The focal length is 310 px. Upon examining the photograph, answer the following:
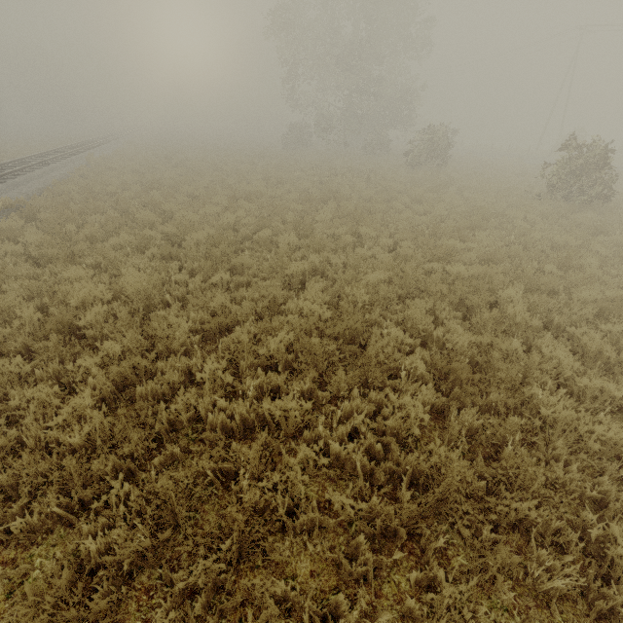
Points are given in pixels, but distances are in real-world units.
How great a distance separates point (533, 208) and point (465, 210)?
2724mm

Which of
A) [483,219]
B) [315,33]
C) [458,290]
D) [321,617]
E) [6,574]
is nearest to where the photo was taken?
[321,617]

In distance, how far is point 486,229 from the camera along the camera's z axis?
36.5 ft

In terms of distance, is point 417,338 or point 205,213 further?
point 205,213

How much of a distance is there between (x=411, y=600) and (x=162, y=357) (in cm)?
435

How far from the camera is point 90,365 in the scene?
4.79 m

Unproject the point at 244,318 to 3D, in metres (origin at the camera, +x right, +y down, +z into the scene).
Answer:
(-1.28, 0.14, 5.96)

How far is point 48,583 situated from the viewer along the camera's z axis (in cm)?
273

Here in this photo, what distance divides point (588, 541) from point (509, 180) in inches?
836

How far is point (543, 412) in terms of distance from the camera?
3816 millimetres

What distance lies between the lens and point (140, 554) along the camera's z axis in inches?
104

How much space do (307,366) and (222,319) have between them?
1875mm

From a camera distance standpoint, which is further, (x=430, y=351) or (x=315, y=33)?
(x=315, y=33)

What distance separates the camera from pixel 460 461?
135 inches

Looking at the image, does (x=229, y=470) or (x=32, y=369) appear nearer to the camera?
(x=229, y=470)

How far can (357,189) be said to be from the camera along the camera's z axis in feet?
50.1

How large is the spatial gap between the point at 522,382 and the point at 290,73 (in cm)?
3363

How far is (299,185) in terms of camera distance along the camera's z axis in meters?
15.8

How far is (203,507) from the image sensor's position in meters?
3.29

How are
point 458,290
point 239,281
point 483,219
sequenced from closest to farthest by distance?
point 458,290
point 239,281
point 483,219
